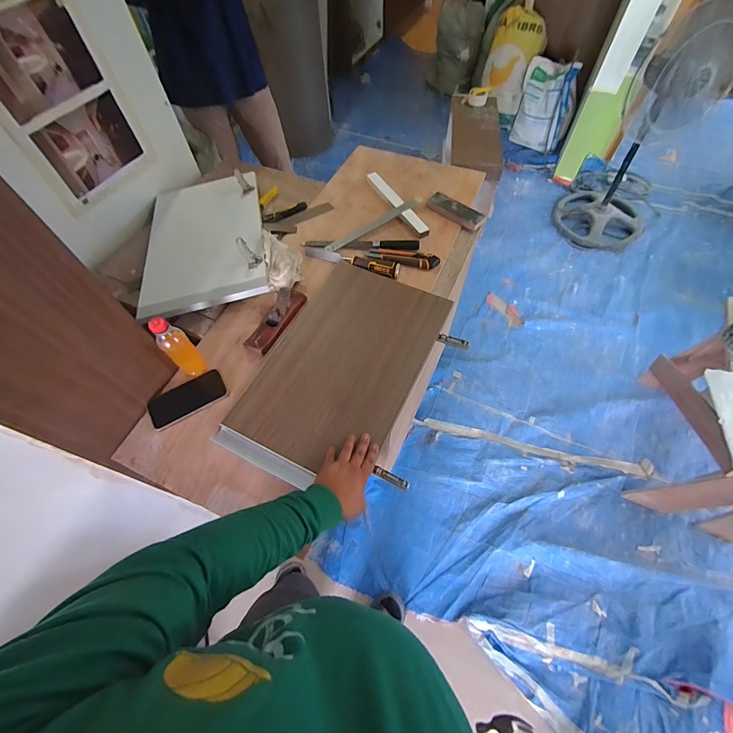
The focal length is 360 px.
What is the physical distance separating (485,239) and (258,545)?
213.5 cm

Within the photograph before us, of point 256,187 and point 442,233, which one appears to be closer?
point 442,233

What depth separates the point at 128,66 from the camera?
932 mm

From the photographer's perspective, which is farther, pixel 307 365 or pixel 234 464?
pixel 307 365

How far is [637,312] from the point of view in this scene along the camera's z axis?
184.6 centimetres

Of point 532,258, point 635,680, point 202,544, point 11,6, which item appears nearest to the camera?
point 202,544

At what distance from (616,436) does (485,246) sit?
1.22m

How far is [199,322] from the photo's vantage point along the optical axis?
2.979 feet

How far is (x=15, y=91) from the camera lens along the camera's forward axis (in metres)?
0.77

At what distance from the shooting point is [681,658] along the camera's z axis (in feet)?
3.54

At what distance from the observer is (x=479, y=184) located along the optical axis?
3.674 feet

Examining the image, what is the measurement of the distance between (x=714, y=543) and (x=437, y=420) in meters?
1.04

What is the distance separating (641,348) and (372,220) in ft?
4.94

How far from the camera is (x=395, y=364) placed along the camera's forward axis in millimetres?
791

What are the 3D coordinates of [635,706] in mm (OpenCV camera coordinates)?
(788, 999, 1051)

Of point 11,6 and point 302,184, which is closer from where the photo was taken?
point 11,6

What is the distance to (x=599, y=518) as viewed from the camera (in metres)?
1.33

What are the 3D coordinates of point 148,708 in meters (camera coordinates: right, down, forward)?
(-0.115, 0.181, 0.190)

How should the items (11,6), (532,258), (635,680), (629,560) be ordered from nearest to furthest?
(11,6) → (635,680) → (629,560) → (532,258)

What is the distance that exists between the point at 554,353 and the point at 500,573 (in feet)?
3.36

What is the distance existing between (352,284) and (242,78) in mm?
1088

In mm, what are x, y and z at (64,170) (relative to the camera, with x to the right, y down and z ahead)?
(-771, -501, 914)

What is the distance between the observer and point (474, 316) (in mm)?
1851
